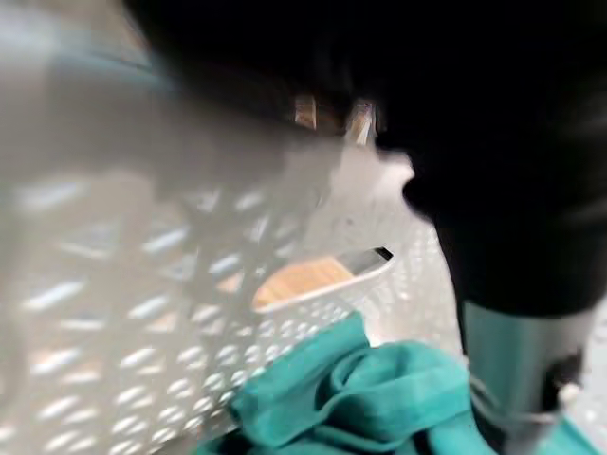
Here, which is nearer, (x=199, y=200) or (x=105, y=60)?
(x=105, y=60)

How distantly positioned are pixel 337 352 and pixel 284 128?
12.6 cm

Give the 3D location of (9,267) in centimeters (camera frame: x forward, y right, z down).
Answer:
(5.0, -5.1, 0.4)

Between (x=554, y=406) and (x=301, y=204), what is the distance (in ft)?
0.26

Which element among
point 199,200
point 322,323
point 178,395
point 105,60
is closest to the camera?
point 105,60

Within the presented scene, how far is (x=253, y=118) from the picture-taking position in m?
0.06

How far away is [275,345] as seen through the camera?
0.14 meters

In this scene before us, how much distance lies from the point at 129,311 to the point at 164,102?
51mm

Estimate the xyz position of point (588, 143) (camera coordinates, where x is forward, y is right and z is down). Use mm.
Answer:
(46, 43, -16)

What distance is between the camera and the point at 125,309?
72 millimetres

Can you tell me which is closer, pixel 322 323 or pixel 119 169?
pixel 119 169

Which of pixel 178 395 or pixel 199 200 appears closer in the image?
pixel 199 200

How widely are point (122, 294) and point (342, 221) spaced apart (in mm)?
70

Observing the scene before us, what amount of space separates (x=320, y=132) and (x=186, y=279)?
5.2 centimetres

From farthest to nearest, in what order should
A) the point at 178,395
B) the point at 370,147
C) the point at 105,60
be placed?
the point at 178,395 > the point at 370,147 > the point at 105,60

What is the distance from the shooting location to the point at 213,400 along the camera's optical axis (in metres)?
0.13

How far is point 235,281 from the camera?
91 millimetres

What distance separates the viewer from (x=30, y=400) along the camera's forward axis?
71mm

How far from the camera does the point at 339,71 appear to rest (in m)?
0.06

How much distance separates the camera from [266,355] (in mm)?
136

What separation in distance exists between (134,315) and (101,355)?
0.01 m

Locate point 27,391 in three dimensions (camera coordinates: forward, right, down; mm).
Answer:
(68, -66, 34)

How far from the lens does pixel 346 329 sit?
16.7 cm
